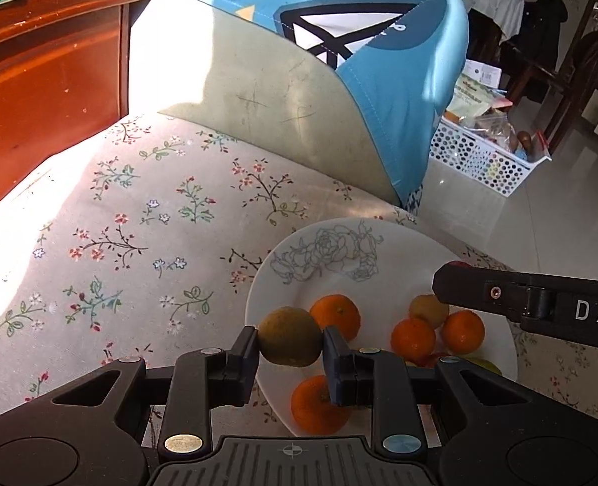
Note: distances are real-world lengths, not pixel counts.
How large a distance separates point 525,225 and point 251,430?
1185mm

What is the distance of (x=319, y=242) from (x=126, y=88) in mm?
281

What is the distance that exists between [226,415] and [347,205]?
205mm

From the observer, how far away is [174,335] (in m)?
0.217

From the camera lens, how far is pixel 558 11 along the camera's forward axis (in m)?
1.645

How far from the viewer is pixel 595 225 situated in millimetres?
1302

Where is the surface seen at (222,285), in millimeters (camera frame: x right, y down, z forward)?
(-52, 30, 252)

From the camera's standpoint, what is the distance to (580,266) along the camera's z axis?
1018 mm

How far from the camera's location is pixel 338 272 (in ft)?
0.905

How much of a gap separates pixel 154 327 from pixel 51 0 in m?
0.255

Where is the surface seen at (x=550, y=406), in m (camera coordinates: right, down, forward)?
(0.055, 0.036, 0.062)

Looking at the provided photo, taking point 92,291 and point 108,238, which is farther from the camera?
point 108,238

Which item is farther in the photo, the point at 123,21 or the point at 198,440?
the point at 123,21

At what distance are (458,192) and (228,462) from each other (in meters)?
1.201

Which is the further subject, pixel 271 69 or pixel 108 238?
pixel 271 69

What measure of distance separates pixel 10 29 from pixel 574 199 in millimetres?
1931

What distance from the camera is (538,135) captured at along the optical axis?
1063mm

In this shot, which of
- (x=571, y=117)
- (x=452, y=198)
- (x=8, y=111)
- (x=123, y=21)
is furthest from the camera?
(x=571, y=117)

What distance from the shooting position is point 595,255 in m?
1.112

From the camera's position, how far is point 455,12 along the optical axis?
0.235 m

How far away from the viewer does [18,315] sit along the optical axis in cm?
19.4

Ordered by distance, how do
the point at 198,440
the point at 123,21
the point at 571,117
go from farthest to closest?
1. the point at 571,117
2. the point at 123,21
3. the point at 198,440

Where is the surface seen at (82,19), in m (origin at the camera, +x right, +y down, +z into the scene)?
(-0.190, -0.198, 0.244)
